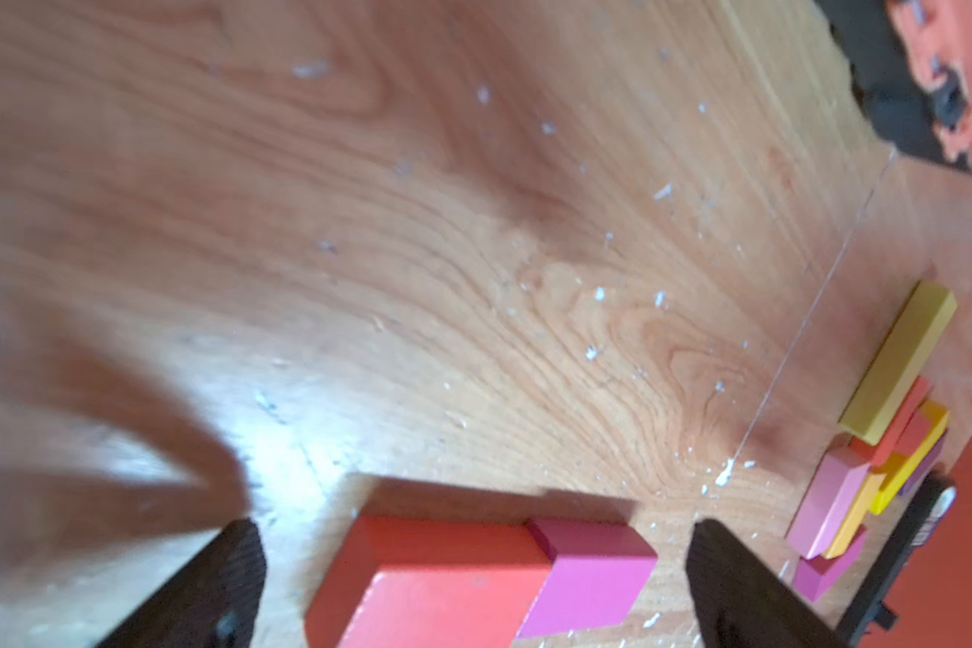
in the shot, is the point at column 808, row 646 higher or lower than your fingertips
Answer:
lower
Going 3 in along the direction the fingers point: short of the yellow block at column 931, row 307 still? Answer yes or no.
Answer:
yes
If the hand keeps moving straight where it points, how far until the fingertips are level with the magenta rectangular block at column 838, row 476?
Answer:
around 5.3 in
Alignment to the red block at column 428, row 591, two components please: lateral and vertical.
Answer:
0.4 in left / 1.1 in down
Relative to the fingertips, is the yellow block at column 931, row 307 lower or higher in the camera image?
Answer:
higher
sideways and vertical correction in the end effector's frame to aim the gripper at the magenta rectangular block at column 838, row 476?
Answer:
8.2 in right / 5.4 in down
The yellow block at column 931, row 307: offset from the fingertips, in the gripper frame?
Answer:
9.8 in right / 2.0 in down / 6.5 in forward
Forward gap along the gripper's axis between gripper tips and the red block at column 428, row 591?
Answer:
around 0.3 in
